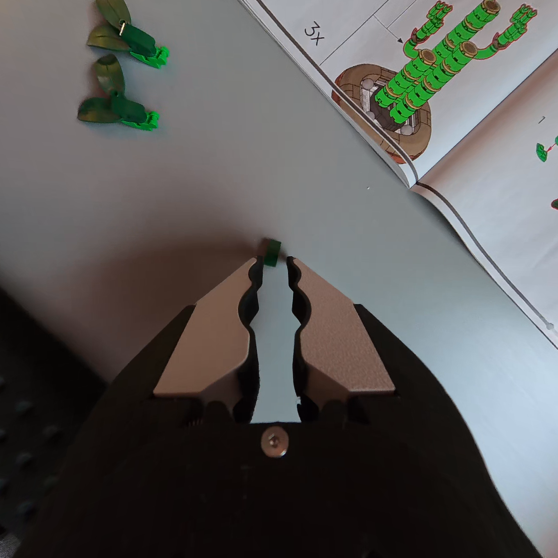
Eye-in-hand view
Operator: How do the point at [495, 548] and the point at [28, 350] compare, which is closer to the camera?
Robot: point at [495, 548]
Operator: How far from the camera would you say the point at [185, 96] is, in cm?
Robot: 15.2
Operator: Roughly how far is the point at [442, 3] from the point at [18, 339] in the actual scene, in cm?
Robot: 33.7
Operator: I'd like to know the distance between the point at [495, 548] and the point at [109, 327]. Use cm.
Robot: 19.2
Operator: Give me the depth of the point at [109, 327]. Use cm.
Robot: 15.8
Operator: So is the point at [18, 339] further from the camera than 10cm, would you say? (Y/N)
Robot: Y
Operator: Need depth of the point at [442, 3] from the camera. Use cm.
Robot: 14.8
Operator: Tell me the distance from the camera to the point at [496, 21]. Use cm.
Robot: 14.4
